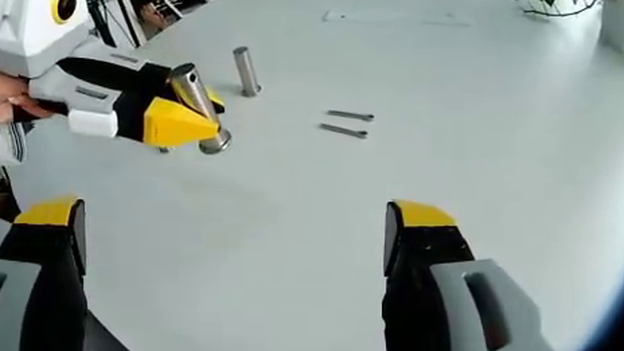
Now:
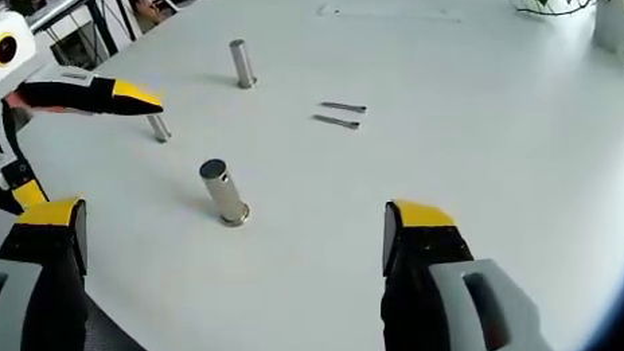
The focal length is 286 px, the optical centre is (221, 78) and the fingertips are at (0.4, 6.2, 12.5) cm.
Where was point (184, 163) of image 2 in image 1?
[187, 171]
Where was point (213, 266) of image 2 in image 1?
[214, 273]
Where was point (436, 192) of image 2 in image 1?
[439, 197]
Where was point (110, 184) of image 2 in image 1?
[111, 194]
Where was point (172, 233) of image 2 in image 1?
[173, 240]
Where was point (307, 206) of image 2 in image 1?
[312, 214]
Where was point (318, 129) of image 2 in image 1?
[324, 137]
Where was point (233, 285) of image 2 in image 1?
[234, 292]
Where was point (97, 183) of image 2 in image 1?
[97, 193]
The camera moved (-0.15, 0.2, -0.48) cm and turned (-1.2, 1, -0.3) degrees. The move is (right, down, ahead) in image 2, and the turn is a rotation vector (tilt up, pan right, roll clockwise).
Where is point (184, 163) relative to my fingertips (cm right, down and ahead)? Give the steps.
Match in image 1: (187, 171)
Lens distortion: small
Corrected for the turn = (187, 171) rotated by (1.2, -1, 0.3) degrees = (182, 164)
Parallax in x = 182 - 184 = -2 px, too small to triangulate
Depth ≈ 29.5 cm
Right of the camera ≈ -3.9 cm
Down from the camera ≈ 9.0 cm
Offset = (right, down, depth) - fingertips = (-3.9, 9.0, 29.5) - (0.4, 6.2, 12.5) = (-4.3, 2.8, 17.0) cm
Would closing now pinch that exact spot? no
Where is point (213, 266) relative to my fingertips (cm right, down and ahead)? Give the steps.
Match in image 1: (214, 273)
Lens distortion: too large to triangulate
Depth ≈ 18.6 cm
Right of the camera ≈ -0.6 cm
Down from the camera ≈ 14.5 cm
Offset = (right, down, depth) - fingertips = (-0.6, 14.5, 18.6) - (0.4, 6.2, 12.5) = (-1.0, 8.3, 6.1) cm
Would closing now pinch that exact spot? no
